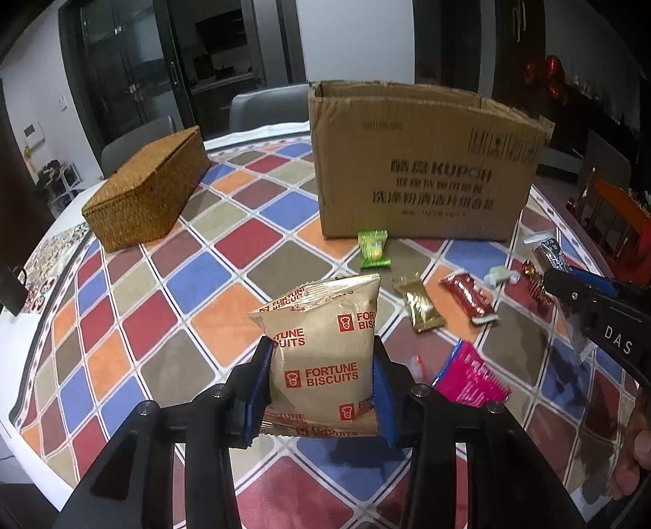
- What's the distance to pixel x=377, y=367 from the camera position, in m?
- 0.087 meters
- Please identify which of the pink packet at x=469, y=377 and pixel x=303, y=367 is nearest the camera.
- Pixel x=303, y=367
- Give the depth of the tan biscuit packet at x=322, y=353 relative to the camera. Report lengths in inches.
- 3.5 inches
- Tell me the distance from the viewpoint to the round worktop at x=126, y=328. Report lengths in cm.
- 21.9 centimeters
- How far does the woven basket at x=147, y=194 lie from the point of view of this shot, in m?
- 0.277 meters
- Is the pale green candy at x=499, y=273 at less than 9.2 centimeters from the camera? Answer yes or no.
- No
